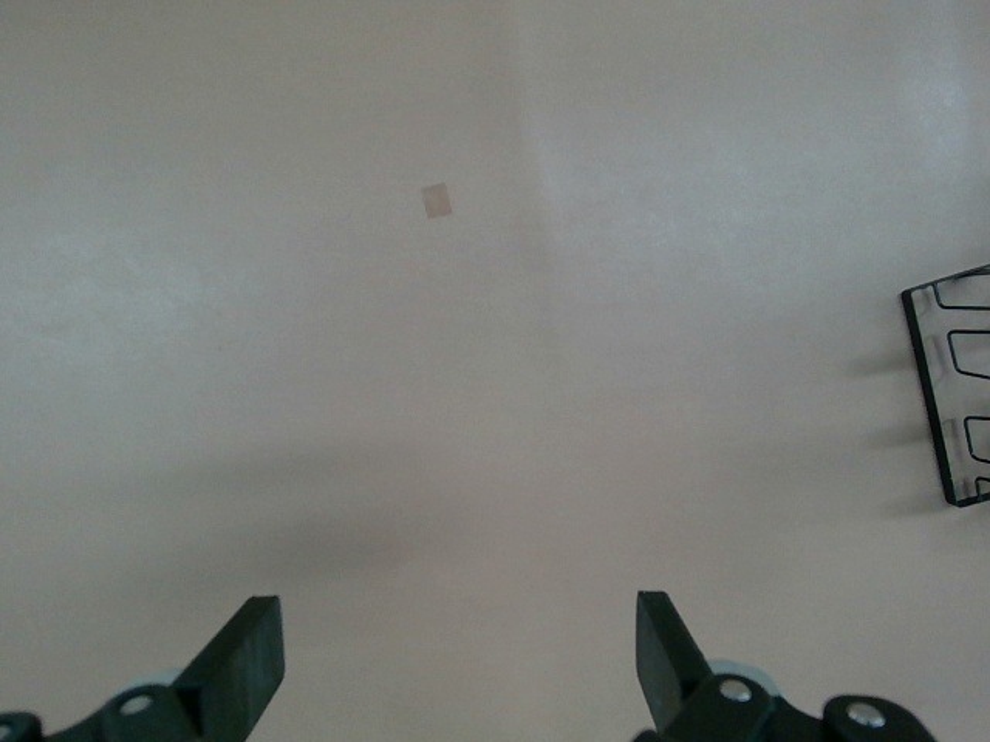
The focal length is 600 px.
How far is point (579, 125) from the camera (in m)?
0.561
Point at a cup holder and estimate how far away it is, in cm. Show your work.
Position in the image: (949, 387)
Endpoints: (945, 279), (945, 496)
Size in the image = 496 - 279 = 217 px
Real size ≈ 21.8 cm
Depth = focal length · real size / size in the image = 600 · 21.8 / 217 = 60.3 cm
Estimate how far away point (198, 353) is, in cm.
57.5
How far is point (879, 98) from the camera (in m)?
0.563
